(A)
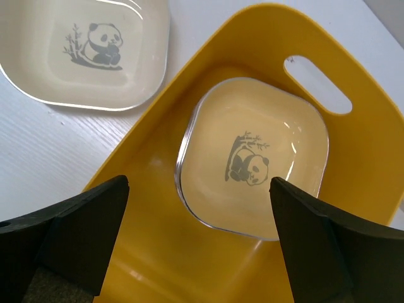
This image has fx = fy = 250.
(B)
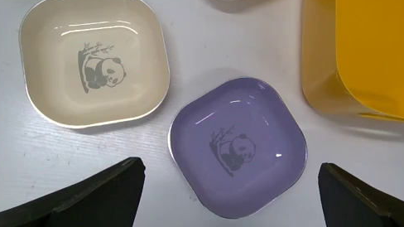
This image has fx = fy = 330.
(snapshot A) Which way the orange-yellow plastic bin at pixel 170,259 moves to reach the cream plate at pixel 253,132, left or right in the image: right.
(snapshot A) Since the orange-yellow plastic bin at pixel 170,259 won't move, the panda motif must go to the right in the image to meet it.
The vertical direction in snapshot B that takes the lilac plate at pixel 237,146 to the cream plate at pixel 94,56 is up.
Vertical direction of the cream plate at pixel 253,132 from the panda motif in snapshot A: down
